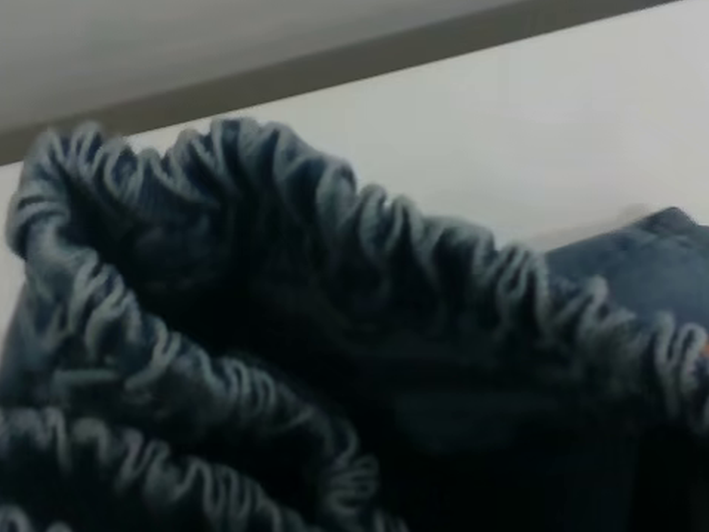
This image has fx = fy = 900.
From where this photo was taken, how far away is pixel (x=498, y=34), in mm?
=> Maybe 563 millimeters.
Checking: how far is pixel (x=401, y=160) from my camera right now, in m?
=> About 0.422 meters from the camera.
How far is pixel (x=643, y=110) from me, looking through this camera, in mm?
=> It's roughly 488 millimeters from the lens.
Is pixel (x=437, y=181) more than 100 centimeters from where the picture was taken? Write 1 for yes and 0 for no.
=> 0
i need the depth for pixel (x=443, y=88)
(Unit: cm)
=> About 45.2 centimeters.
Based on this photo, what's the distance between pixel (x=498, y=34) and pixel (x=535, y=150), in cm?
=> About 14.0 centimeters.
